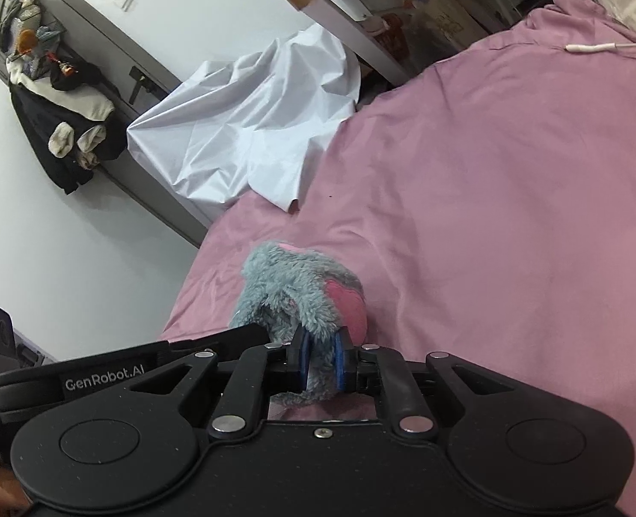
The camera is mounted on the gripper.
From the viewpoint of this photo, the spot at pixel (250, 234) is fifty centimetres away.
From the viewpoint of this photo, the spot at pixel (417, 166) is twenty-seven centimetres away.
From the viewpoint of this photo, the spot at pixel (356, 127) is forty-one centimetres away.
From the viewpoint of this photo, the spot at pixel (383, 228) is twenty-five centimetres away.
